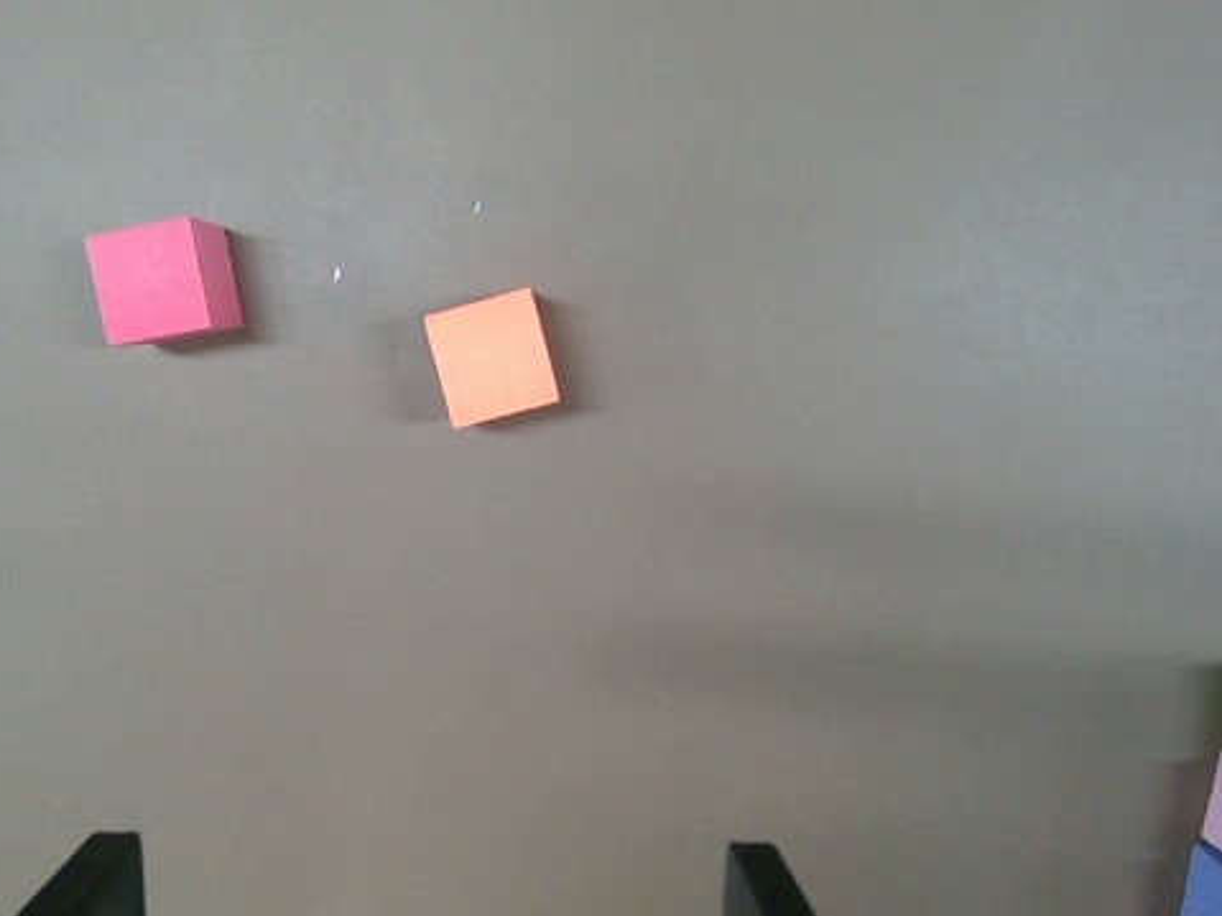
Question: I'm about to grab the pink block seen at (164,276). How wide is it in cm? A rough figure will do.
Answer: roughly 7 cm

